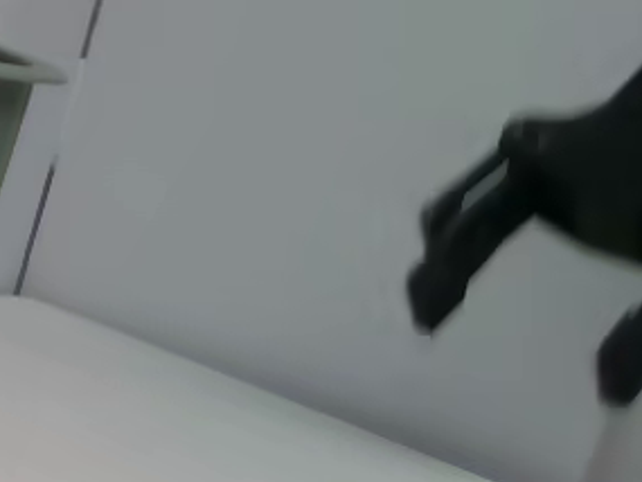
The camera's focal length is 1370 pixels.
1. How far apart, point to point, are point (91, 16) and point (354, 3)?
A) 49 centimetres B) 35 centimetres C) 25 centimetres D) 17 centimetres
D
2. What's the distance between point (314, 28) and point (237, 478)?
A) 9 centimetres B) 17 centimetres C) 31 centimetres
C
3. Range to point (91, 16)?
A) 90 centimetres B) 57 centimetres
A
